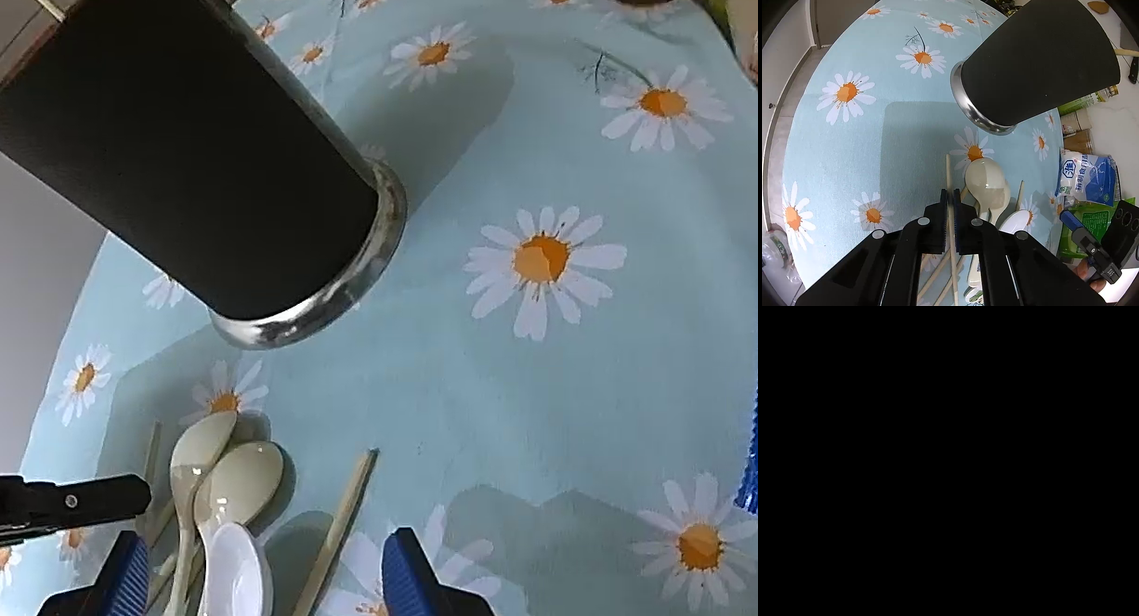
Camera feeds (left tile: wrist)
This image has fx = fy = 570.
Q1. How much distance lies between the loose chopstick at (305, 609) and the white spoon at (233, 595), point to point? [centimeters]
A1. Around 2.6 centimeters.

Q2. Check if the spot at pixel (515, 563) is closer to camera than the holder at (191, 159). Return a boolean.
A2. True

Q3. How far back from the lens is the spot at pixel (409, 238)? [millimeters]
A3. Around 253 millimeters.

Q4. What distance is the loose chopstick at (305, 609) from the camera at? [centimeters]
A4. Around 17.4 centimeters.

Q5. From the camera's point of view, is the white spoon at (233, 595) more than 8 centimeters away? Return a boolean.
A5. True

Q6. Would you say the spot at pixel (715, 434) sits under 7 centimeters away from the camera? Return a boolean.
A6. False

